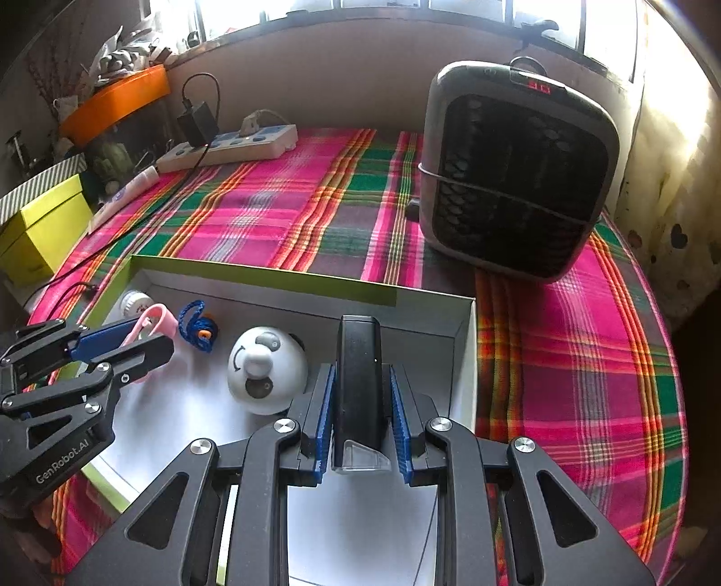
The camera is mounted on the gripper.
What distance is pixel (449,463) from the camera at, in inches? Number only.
2.4
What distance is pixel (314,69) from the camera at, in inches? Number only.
13.3
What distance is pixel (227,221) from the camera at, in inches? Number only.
9.1
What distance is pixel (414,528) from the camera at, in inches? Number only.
3.6
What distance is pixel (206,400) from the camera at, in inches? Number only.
5.2
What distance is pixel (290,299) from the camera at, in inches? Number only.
6.0
